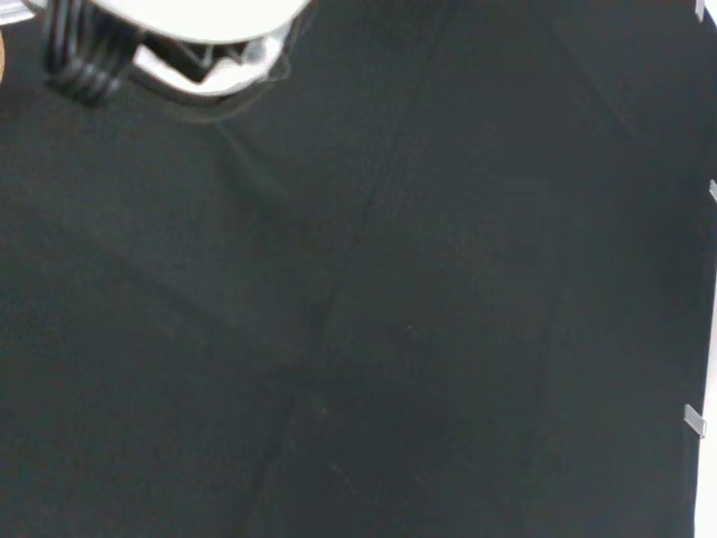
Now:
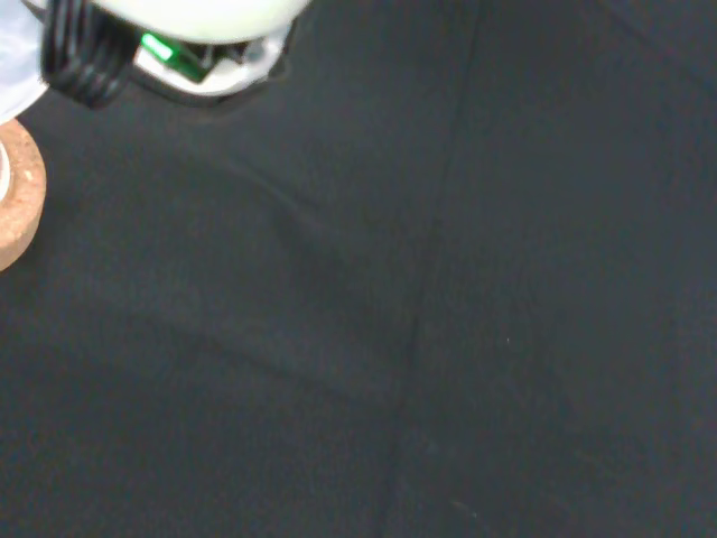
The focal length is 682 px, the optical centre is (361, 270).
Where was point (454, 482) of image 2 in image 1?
[335, 446]
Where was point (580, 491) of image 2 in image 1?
[440, 473]
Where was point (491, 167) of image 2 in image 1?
[429, 161]
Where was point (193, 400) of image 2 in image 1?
[107, 323]
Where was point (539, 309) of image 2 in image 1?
[442, 304]
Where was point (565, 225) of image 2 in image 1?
[480, 232]
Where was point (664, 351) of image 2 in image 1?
[536, 363]
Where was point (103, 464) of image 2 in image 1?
[5, 368]
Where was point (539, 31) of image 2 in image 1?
[498, 44]
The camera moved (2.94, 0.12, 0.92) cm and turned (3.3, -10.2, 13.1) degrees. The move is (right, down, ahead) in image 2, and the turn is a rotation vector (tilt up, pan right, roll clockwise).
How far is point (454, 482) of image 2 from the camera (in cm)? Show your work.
Match in image 1: (335, 446)
Lens distortion: small
With the camera's turn undone = (335, 446) rotated by (-3.3, 10.2, -13.1) degrees = (503, 478)
Disparity in x = 503 − 454 = 49 px
Pixels from centre = 503 − 361 = 142 px
Depth = (focal length × move right − pixels from centre × move ahead) ÷ disparity = (682 × 2.94 − 142 × 0.92) ÷ 49 = (2005.08 − 130.64) ÷ 49 = 1874.44 ÷ 49 = 38.3 cm
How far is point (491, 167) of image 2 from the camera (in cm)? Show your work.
Match in image 1: (429, 161)
Lens distortion: small
With the camera's turn undone = (429, 161) rotated by (-3.3, 10.2, -13.1) degrees = (530, 171)
Disparity in x = 530 − 491 = 39 px
Pixels from centre = 530 − 361 = 169 px
Depth = (focal length × move right − pixels from centre × move ahead) ÷ disparity = (682 × 2.94 − 169 × 0.92) ÷ 39 = (2005.08 − 155.48) ÷ 39 = 1849.6 ÷ 39 = 47.4 cm
